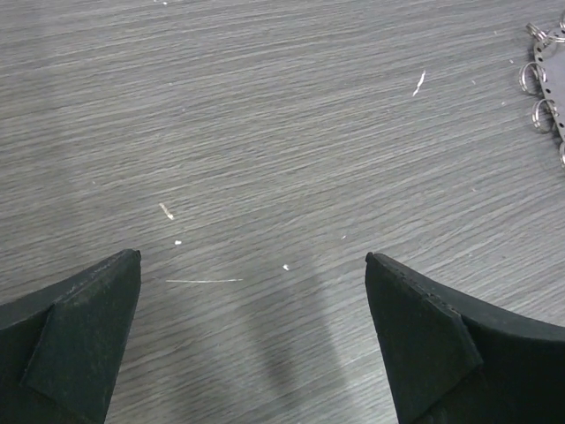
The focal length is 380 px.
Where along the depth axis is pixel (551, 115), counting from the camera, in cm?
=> 28 centimeters
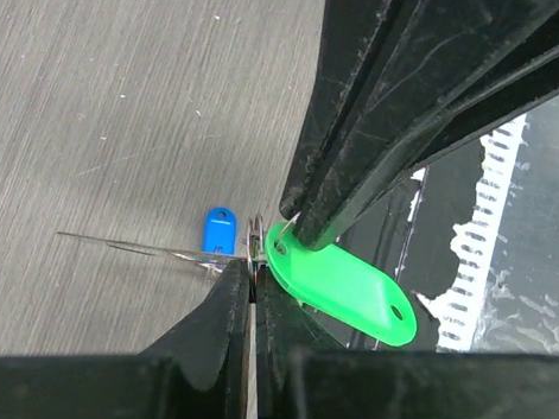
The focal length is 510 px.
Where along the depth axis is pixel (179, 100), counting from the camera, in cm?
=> 38 centimeters
